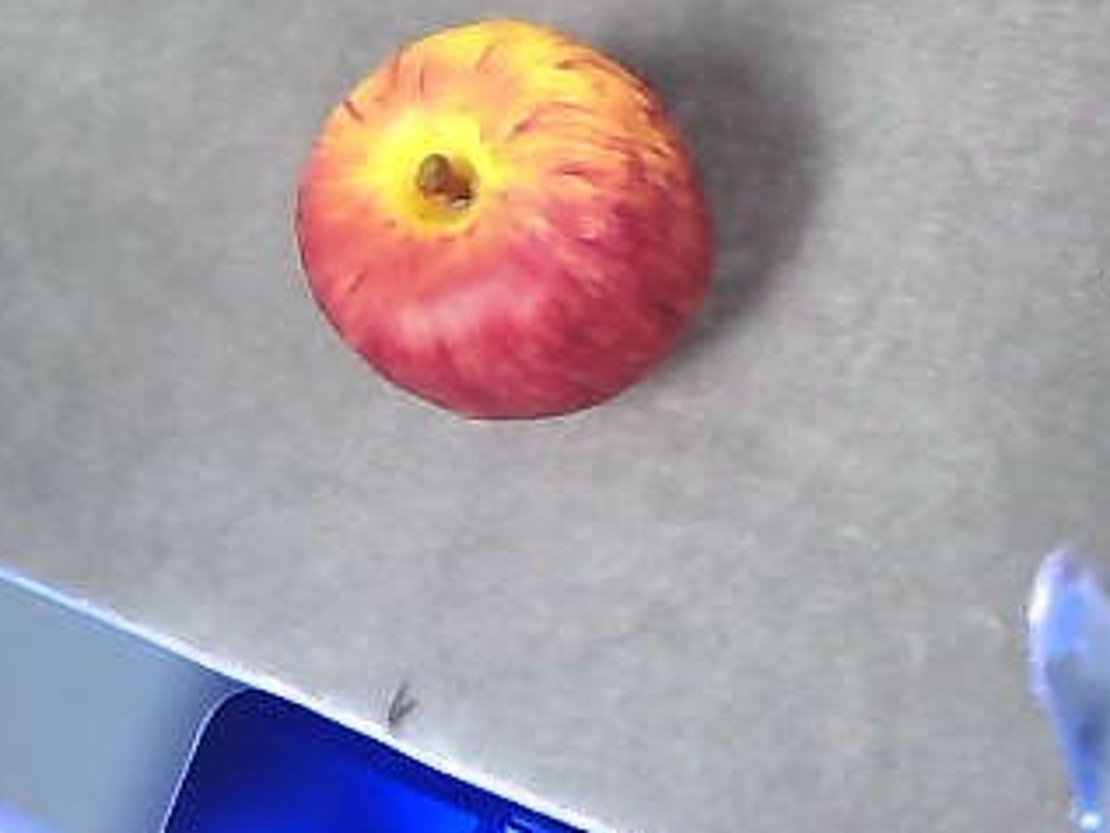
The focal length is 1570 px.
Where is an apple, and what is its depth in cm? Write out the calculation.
Position in the image: (498, 218)
Opposite edges: (364, 80), (648, 365)
Size in pixels = √((648 − 364)² + (365 − 80)²) = 402 px
True size ≈ 7.2 cm
Depth = focal length × true size ÷ size in pixels = 1570 × 7.2 ÷ 402 = 28.1 cm
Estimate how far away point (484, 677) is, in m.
0.31
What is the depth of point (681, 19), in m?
0.33
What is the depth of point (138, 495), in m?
0.35
